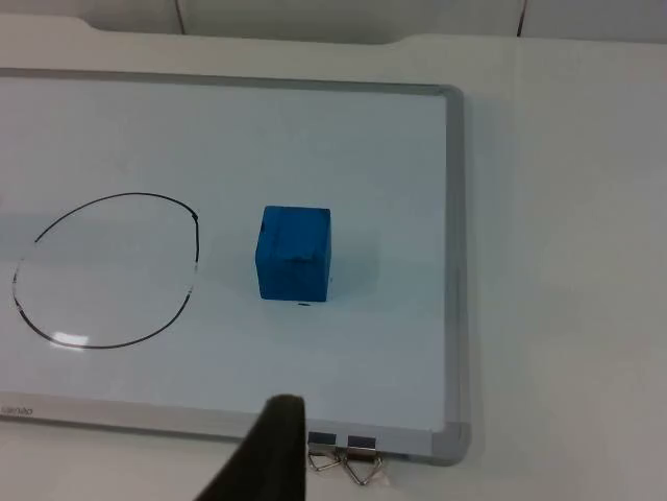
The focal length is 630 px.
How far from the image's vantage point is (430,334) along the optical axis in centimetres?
45.7

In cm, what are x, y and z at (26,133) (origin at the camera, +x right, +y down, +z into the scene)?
(-29.7, -13.2, 62.3)

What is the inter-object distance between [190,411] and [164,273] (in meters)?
0.125

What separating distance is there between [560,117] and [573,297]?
0.729 ft

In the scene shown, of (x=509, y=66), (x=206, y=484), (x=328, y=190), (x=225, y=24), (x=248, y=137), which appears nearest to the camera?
(x=206, y=484)

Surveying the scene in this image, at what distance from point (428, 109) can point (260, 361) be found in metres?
0.320

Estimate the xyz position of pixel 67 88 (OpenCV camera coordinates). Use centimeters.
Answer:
(-27.7, -18.9, 67.0)

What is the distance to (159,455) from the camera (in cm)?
41.0

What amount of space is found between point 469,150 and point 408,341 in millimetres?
225

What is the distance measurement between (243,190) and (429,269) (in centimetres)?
18.2

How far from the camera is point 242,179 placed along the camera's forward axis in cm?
56.9

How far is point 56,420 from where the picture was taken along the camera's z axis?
16.76 inches

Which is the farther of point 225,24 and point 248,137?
point 225,24

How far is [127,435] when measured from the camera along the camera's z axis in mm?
419

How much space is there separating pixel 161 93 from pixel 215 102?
0.201 feet

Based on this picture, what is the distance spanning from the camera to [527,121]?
2.020 ft

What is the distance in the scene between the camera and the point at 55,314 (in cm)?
48.0

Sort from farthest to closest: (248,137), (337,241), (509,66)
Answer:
(509,66), (248,137), (337,241)

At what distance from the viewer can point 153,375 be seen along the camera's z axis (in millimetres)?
443

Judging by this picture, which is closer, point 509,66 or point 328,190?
point 328,190

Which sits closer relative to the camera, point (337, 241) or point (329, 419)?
point (329, 419)

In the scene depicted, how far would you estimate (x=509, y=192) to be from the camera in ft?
1.818

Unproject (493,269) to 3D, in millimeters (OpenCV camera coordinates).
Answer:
(126, 1, 499)
